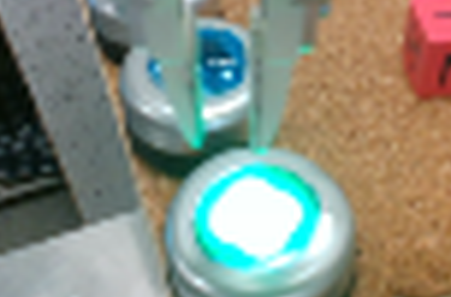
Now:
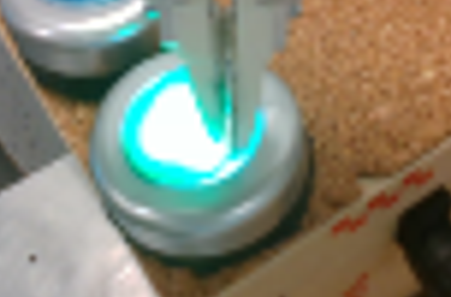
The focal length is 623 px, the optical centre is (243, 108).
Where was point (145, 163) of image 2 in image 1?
[208, 238]
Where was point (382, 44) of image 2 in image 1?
[440, 180]
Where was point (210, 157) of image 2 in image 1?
[266, 246]
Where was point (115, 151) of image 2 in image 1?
[186, 223]
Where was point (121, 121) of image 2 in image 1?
[198, 200]
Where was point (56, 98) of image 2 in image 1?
[146, 167]
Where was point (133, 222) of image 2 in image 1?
[189, 291]
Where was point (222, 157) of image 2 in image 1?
[276, 250]
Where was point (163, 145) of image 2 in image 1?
[228, 228]
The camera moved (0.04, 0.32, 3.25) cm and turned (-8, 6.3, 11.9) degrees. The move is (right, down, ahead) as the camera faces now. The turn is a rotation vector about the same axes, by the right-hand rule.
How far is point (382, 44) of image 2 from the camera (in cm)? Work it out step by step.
In image 1: (440, 180)
Lens distortion: small
With the camera's turn undone = (440, 180) rotated by (8, -6.3, -11.9) degrees = (368, 59)
Parallax in y = 59 - 44 = 15 px
Pixels from centre = 59 - 108 = -49 px
Depth = (focal length × move down - pixels from centre × move ahead) / parallax = (623 × 0.32 - (-49) × 3.25) / 15 = (199.36 - (-159.25)) / 15 = 358.61 / 15 = 23.9 cm
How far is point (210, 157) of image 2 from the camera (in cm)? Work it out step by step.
In image 1: (266, 246)
Lens distortion: small
With the camera's turn undone = (266, 246) rotated by (8, -6.3, -11.9) degrees = (217, 157)
Parallax in x = 217 - 210 = 7 px, too small to triangulate
Depth ≈ 17.8 cm
